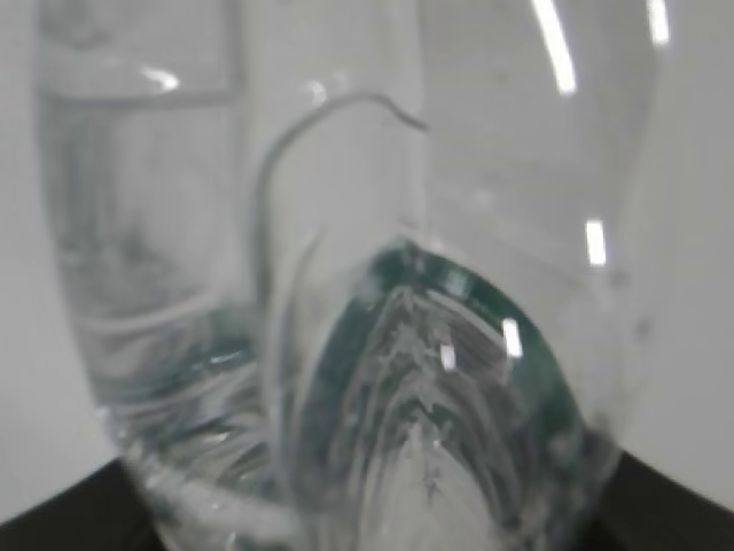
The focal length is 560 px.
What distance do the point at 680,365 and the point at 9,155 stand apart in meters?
0.362

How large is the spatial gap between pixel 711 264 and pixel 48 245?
1.168 feet

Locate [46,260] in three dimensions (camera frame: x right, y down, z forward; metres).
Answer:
(-0.181, 0.003, 0.318)

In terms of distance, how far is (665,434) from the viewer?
29.2cm

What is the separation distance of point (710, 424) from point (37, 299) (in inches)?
14.28

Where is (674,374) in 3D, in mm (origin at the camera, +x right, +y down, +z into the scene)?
(158, 62, 294)

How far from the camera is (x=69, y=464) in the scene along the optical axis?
1.103 ft

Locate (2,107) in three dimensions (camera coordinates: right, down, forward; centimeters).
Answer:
(-18.8, -7.5, 29.0)

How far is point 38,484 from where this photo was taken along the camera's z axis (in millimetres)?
314

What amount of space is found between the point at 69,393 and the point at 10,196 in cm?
12.0

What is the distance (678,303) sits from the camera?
0.295 metres

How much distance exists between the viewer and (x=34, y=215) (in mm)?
310

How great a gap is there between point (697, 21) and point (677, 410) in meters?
0.200

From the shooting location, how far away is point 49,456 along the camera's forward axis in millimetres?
323

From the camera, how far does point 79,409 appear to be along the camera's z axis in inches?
13.53

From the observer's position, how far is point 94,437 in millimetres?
357

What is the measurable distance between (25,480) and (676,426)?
34.5 cm

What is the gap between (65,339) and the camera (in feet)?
1.088
